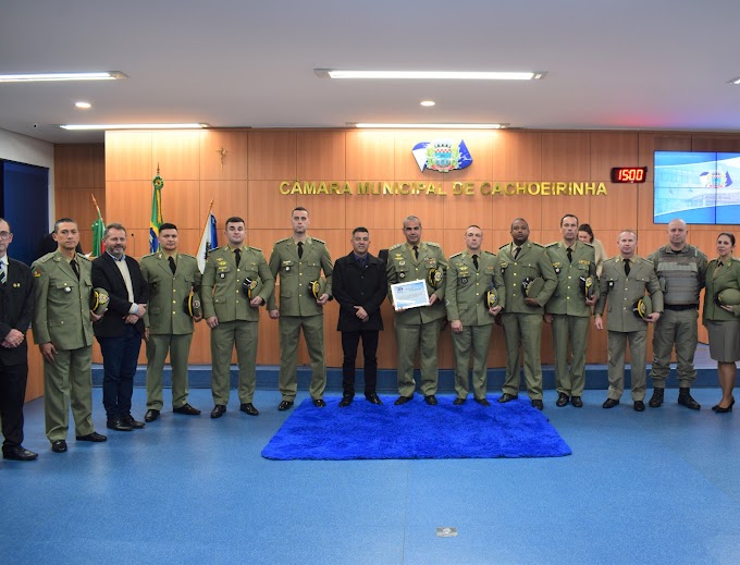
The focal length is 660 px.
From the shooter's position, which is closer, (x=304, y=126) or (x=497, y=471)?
(x=497, y=471)

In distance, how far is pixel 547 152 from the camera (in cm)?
902

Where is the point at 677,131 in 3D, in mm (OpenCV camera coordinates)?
(4204, -2069, 9070)

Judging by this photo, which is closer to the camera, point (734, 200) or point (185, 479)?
point (185, 479)

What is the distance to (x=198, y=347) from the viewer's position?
859cm

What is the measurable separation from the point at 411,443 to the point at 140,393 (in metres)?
3.79

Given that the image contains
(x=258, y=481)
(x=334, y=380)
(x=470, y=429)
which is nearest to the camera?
(x=258, y=481)

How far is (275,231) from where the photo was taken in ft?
29.5

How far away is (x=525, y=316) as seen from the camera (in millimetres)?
7055

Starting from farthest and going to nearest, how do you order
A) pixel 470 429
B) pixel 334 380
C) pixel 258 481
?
pixel 334 380
pixel 470 429
pixel 258 481

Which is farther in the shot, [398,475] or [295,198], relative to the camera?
[295,198]

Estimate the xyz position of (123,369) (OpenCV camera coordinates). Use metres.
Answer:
(-2.29, 0.81, 6.16)

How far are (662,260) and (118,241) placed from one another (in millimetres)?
5470

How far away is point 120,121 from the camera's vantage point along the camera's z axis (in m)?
8.55

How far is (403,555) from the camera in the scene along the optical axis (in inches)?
141

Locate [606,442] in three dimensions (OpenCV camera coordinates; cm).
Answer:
(203, 137, 569)

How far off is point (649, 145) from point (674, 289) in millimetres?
2953

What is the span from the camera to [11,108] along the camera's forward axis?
7902mm

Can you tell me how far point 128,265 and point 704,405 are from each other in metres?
6.07

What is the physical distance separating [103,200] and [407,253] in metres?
6.35

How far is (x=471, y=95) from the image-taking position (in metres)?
7.01

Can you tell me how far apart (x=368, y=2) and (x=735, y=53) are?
3.20m

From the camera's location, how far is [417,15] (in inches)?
180
